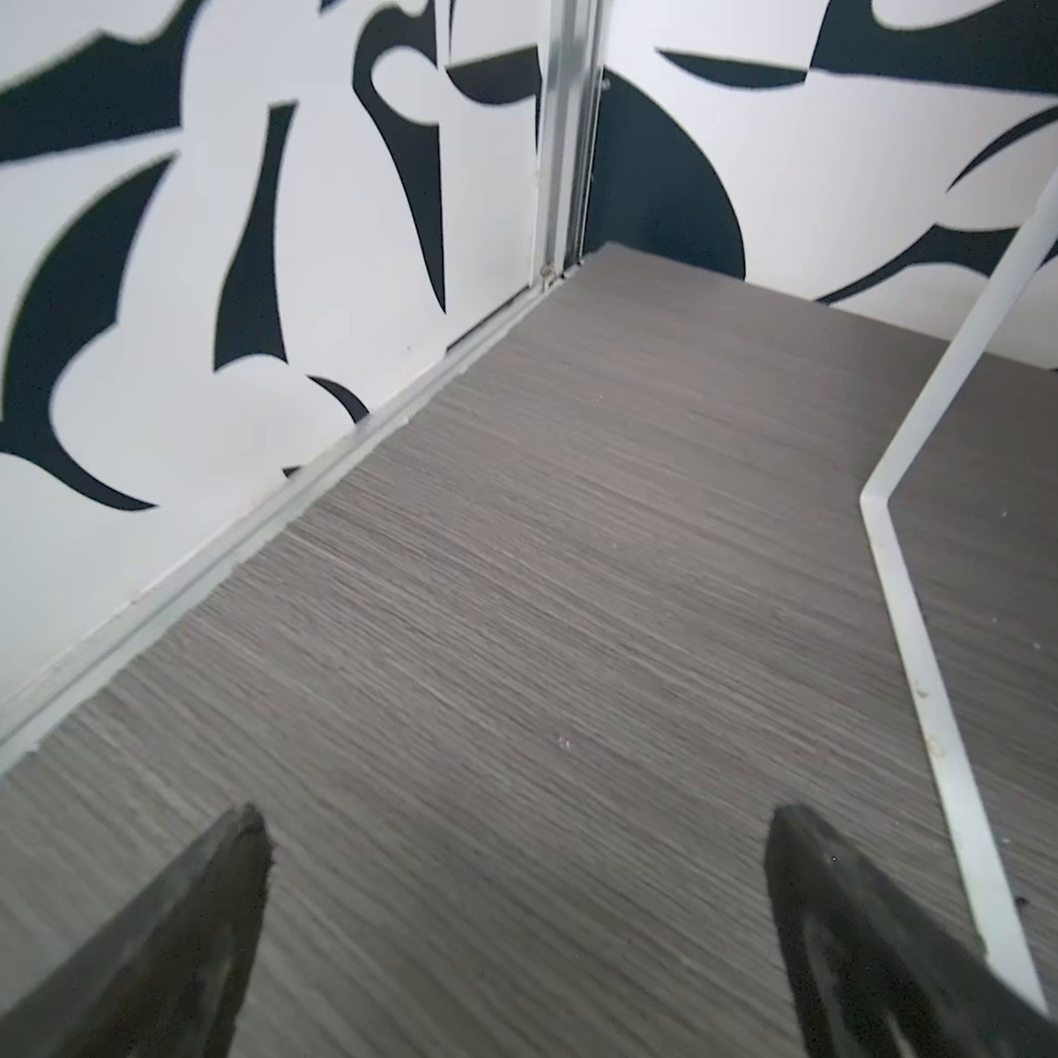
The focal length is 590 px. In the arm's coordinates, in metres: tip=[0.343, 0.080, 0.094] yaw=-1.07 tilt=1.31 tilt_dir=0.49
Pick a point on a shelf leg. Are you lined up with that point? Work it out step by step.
Shelf leg: pixel (894, 577)
Spot straight below the gripper: (488, 986)
Gap right in the image ≈ 0.165 m
Gap up in the image ≈ 0.127 m
Image right, in the arm's axes = (cos(yaw), sin(yaw)) = (cos(-1.07), sin(-1.07)) = (0.480, -0.877)
Image up, in the arm's axes = (-sin(yaw), cos(yaw)) = (0.877, 0.480)
Move = gap right × image right + gap up × image up = 0.165 × (0.480, -0.877) + 0.127 × (0.877, 0.480) = (0.191, -0.084) m
Goal = tip + move = (0.343, 0.080) + (0.191, -0.084) = (0.534, -0.004) m
Length of the move = √(0.191² + (-0.084)²) = 0.209 m
Lined up (within 0.02 m)? 0.209 ≥ 0.02, so no
